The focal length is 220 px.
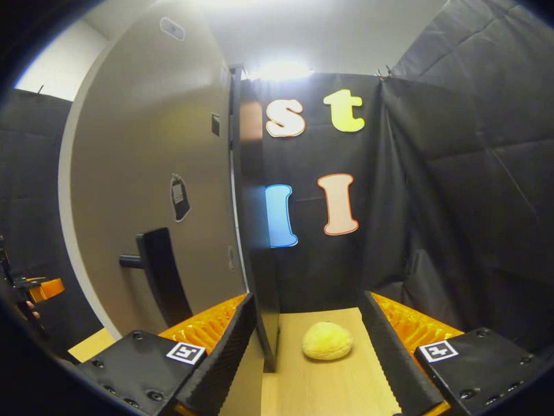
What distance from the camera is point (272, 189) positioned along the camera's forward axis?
1.775ft

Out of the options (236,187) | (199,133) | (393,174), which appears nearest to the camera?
(199,133)

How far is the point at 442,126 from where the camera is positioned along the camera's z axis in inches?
12.24

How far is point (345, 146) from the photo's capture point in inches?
22.48

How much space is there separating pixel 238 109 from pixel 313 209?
38.4cm

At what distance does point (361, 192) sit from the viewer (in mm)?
570

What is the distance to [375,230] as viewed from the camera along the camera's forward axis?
563 mm

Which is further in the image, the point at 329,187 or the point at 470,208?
the point at 329,187

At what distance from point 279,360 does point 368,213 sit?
1.569 ft

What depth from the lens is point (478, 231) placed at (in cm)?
24.8

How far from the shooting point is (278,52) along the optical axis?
1.974 ft

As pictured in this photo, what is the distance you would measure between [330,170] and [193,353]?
56.6cm

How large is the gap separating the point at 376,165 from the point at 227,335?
1.996 feet

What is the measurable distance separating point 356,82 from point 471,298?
2.477ft

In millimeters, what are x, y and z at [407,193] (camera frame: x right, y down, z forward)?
(357, -46, 520)

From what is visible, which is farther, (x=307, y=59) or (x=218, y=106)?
(x=307, y=59)

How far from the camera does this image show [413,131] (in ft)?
1.41

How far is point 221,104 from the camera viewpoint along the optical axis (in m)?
0.22

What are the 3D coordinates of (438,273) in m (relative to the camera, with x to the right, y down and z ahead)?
(0.379, 0.183, 0.395)

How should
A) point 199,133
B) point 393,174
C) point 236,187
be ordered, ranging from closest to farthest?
point 199,133
point 236,187
point 393,174

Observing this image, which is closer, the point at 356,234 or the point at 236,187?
the point at 236,187

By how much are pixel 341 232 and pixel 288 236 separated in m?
0.15

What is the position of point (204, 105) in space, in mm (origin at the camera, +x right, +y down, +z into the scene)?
(-72, -108, 179)
